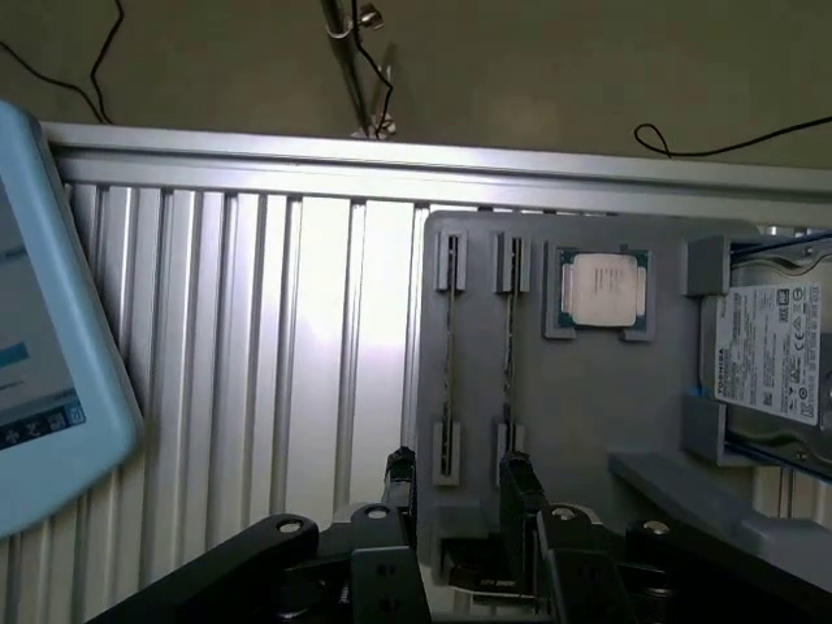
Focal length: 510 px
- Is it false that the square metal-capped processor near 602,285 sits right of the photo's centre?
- no
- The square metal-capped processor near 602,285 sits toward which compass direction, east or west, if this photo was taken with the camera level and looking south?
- west
